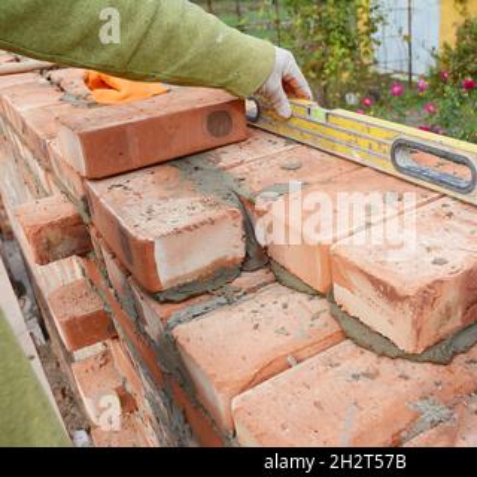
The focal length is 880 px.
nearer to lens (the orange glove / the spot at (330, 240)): The spot at (330, 240).
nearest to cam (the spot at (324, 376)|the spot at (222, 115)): The spot at (324, 376).
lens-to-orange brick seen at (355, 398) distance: 859 millimeters.
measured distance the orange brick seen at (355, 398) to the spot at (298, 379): 65 millimeters.
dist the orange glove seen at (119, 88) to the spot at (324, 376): 630 millimeters.
